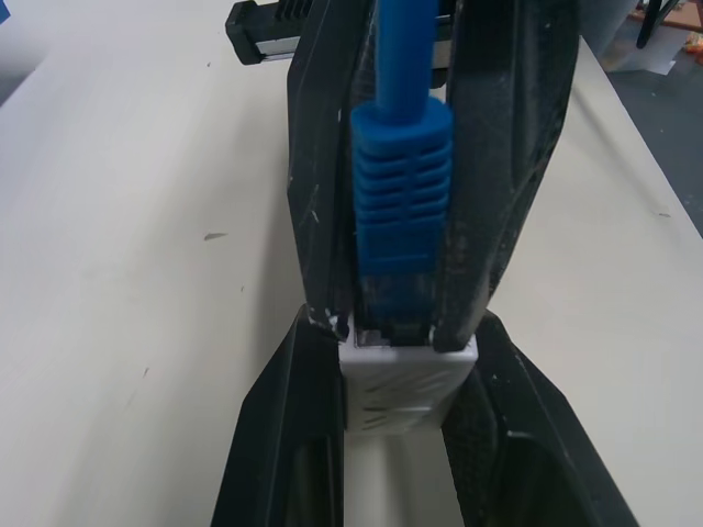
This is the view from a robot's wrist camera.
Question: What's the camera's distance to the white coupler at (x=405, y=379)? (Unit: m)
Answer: About 0.068 meters from the camera.

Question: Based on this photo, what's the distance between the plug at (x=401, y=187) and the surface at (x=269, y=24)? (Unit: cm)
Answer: About 7.7 centimeters.

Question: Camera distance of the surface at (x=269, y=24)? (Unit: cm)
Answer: Maybe 10.6 centimeters.

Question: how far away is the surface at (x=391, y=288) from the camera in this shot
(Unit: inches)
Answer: I'd estimate 2.4 inches.

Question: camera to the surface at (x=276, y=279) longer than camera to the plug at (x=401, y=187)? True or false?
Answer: True

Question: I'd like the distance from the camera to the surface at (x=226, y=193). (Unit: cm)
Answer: 15.7 centimeters.

